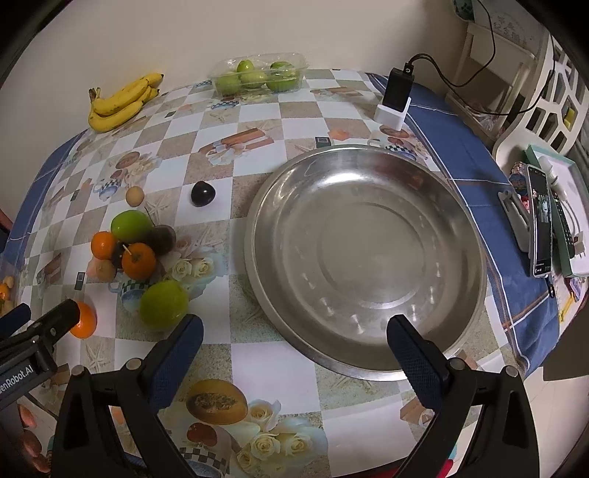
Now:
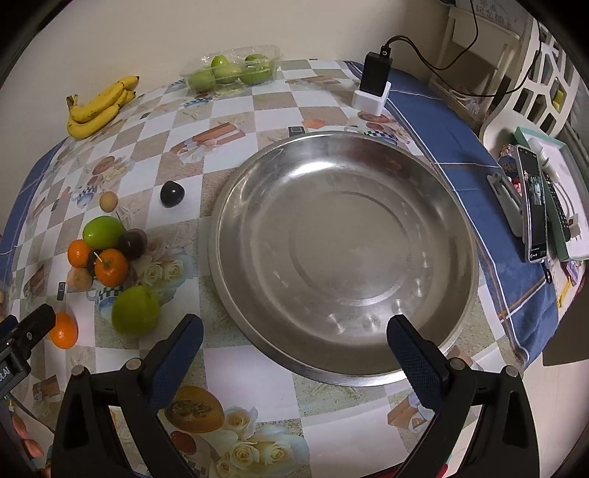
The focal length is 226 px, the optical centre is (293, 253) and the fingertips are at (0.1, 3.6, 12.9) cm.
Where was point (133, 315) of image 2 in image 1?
[163, 308]
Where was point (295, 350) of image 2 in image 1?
[321, 345]
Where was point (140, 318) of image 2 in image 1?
[169, 312]
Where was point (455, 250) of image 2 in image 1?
[466, 262]
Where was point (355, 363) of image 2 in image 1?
[373, 359]
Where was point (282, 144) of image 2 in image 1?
[313, 154]
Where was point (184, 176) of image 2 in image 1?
[214, 177]
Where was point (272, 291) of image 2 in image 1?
[300, 292]
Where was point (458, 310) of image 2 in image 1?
[466, 317]
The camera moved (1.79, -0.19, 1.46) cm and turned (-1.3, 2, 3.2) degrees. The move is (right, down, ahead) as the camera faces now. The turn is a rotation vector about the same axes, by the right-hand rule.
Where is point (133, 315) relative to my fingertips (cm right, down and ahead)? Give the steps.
In image 1: (163, 308)
Lens distortion: too large to triangulate
Depth ≈ 13.9 cm
Right of the camera ≈ -12.4 cm
Down from the camera ≈ 4.8 cm
Offset = (right, down, depth) - fingertips = (-12.4, 4.8, 13.9) - (0.1, 3.6, 12.9) = (-12.5, 1.2, 1.0) cm
If I closed now, would that point be between the fingertips? no
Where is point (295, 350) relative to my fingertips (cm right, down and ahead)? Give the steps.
In image 1: (321, 345)
Lens distortion: too large to triangulate
Depth ≈ 14.0 cm
Right of the camera ≈ 0.1 cm
Down from the camera ≈ 6.5 cm
Offset = (right, down, depth) - fingertips = (0.1, 6.5, 14.0) - (0.1, 3.6, 12.9) = (0.0, 2.9, 1.1) cm
If I closed now, would that point be between the fingertips? no
